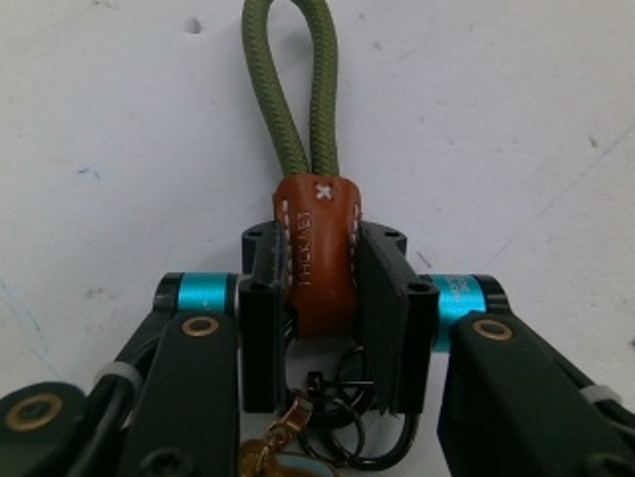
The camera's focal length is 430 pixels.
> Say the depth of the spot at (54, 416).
5.2 cm, roughly.
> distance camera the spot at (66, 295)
It's 10.4 cm away.
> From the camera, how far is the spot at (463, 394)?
About 6.8 cm.
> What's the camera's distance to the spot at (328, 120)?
That's 10.0 cm.
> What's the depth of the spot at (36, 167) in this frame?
About 11.4 cm.
